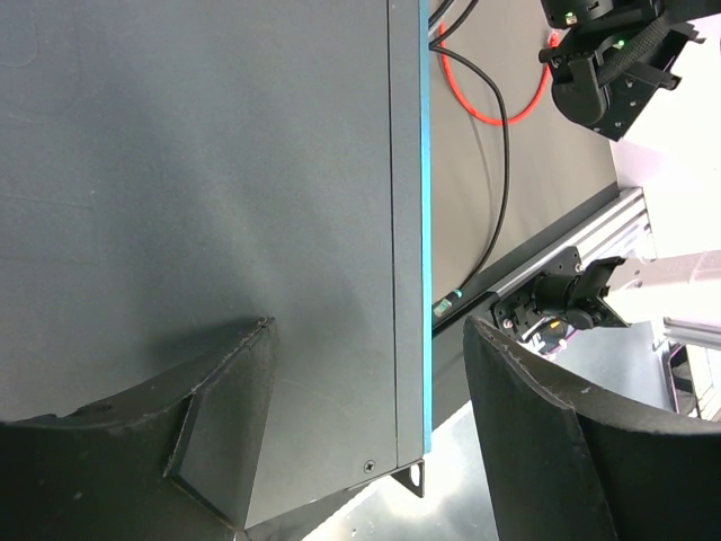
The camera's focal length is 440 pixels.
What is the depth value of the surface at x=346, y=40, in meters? It's roughly 0.159 meters from the lens.
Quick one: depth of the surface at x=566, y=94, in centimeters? The camera is 31.1 centimeters from the surface at x=566, y=94.
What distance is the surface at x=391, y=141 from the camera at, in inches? I'd estimate 6.8 inches.
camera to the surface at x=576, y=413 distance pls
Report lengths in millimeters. Roughly 72 millimeters.
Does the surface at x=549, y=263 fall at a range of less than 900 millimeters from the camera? Yes.
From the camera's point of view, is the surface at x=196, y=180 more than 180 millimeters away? No.
